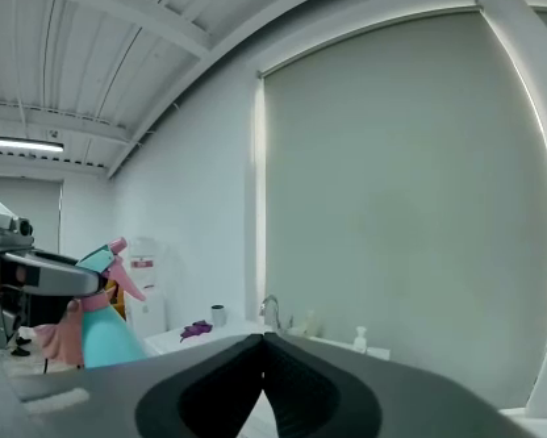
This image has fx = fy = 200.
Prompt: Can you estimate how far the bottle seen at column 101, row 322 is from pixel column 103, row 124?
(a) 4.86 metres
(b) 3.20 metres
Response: b

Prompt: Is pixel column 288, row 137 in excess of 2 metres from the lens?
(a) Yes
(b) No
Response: b

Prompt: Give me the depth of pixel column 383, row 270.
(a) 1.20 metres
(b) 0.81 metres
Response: b

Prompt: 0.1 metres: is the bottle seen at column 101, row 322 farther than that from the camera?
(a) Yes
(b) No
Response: a

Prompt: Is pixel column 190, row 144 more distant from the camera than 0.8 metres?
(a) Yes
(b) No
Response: a

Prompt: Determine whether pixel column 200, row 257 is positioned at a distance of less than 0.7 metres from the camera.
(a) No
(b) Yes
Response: a

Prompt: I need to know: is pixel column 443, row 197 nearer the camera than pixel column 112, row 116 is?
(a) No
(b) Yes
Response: b

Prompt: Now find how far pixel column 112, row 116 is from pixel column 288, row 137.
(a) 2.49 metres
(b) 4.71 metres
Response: a

